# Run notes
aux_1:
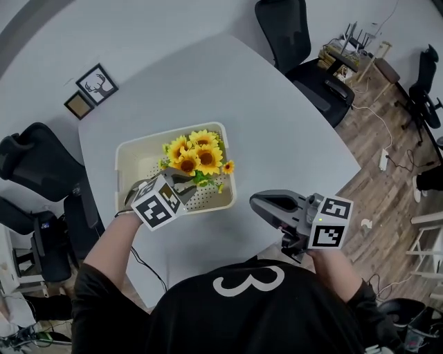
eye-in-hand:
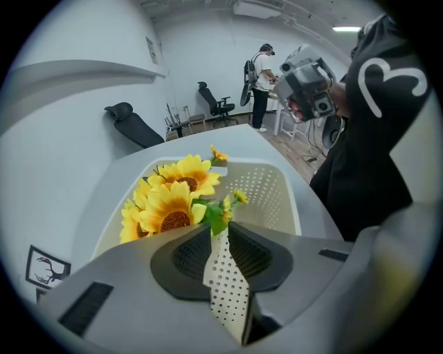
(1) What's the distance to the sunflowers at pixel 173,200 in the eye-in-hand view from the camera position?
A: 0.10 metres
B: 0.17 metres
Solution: A
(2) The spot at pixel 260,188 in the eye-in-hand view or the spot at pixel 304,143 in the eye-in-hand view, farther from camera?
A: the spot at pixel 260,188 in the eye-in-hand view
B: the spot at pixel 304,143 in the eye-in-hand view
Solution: B
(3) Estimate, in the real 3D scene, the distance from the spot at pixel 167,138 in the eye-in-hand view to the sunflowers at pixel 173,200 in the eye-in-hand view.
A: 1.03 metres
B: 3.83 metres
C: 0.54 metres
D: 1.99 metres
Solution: D
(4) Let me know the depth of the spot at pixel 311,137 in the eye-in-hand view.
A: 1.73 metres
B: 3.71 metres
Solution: A
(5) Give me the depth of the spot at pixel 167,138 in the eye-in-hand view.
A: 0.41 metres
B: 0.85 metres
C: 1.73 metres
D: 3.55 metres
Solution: C
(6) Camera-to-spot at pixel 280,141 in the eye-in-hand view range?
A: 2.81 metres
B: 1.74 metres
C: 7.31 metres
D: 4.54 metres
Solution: B
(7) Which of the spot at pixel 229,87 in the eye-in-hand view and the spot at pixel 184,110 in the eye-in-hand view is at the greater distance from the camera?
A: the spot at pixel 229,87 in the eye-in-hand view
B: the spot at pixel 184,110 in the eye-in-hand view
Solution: A
